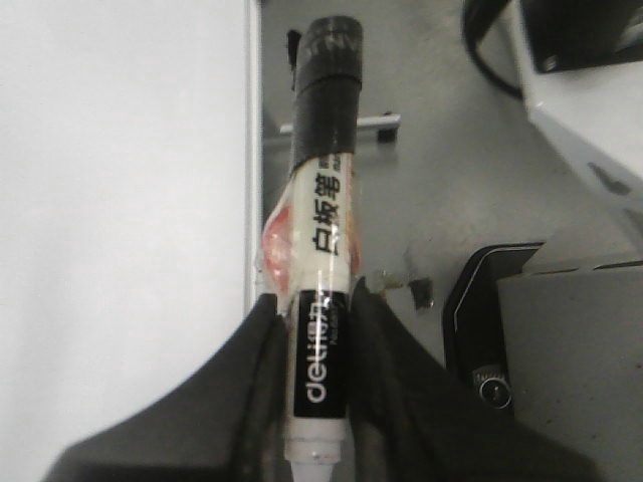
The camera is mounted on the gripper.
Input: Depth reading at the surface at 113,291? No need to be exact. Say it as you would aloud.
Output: Thirty-four centimetres
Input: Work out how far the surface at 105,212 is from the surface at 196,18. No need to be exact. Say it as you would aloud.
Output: Twenty-one centimetres
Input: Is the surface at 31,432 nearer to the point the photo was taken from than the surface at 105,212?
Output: Yes
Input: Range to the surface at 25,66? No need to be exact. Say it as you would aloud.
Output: Thirty-three centimetres
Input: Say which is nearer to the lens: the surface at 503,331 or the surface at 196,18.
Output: The surface at 196,18
